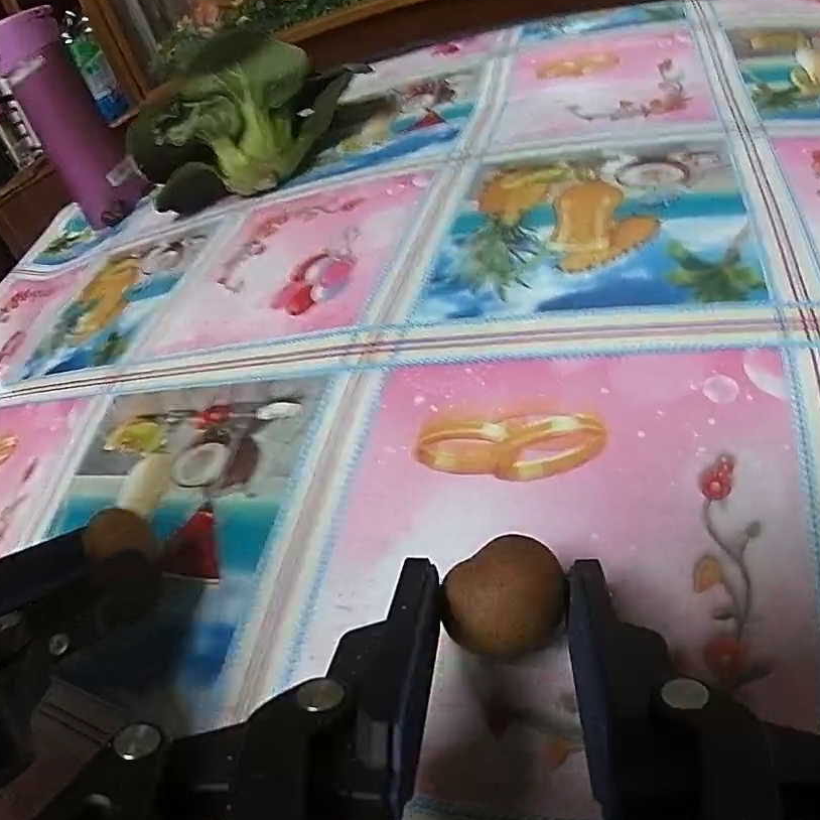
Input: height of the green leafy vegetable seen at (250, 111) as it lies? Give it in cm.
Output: 8.8 cm
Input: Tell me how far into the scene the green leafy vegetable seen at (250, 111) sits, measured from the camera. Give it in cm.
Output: 31.2 cm
